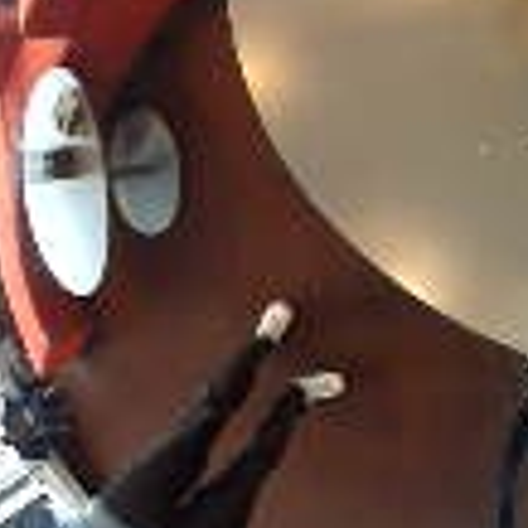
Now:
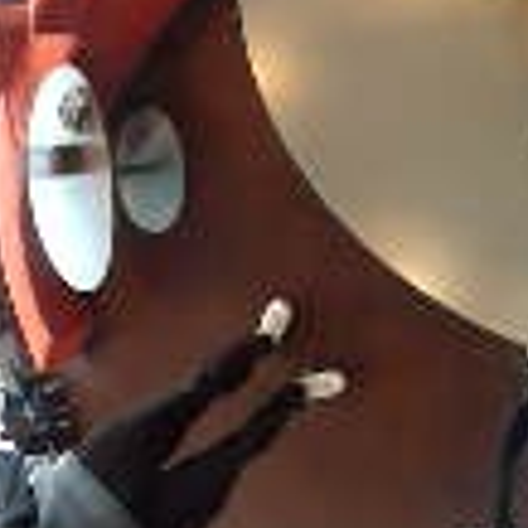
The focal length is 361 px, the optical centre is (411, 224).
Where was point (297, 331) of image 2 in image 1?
[297, 332]
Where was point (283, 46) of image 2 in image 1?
[276, 45]
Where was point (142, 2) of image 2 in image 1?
[136, 3]
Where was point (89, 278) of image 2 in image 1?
[86, 282]
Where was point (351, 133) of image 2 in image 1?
[346, 134]
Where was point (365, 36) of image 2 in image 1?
[360, 35]
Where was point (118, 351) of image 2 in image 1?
[117, 354]
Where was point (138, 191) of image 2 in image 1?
[133, 193]
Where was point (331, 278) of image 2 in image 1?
[329, 279]
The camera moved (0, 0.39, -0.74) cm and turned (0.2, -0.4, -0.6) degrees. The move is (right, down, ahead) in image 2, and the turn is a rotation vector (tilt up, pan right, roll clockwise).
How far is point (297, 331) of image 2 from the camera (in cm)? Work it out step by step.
In image 1: (297, 332)
Lens distortion: too large to triangulate
Depth by eye ~ 144.8 cm
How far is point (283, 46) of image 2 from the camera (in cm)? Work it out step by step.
In image 1: (276, 45)
Lens distortion: too large to triangulate
Depth by eye ~ 34.6 cm
